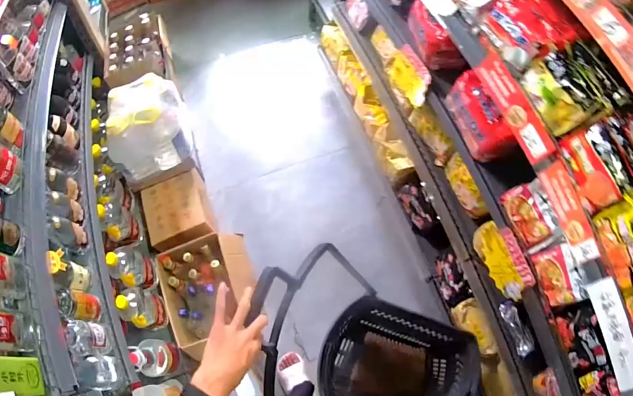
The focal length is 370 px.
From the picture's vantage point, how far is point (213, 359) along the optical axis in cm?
47.7

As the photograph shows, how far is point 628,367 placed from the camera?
467mm

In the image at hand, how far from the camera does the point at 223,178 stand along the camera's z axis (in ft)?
5.34

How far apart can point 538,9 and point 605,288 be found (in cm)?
59.5

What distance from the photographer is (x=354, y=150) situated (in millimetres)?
1633

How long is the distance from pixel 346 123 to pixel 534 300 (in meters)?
1.13

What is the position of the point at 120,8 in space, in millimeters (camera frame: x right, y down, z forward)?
(-1423, -1383, 2081)

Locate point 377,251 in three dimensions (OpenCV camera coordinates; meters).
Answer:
(0.256, 0.225, 1.520)

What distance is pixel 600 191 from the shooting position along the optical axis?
0.53 meters

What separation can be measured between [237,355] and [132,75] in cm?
120.3

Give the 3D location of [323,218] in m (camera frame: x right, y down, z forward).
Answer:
(0.030, 0.089, 1.568)

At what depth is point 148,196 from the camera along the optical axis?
1287mm

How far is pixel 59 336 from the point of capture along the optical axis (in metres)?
0.52

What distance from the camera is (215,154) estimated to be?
1.67m

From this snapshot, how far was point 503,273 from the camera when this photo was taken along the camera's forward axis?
841 mm

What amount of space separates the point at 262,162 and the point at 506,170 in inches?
41.50
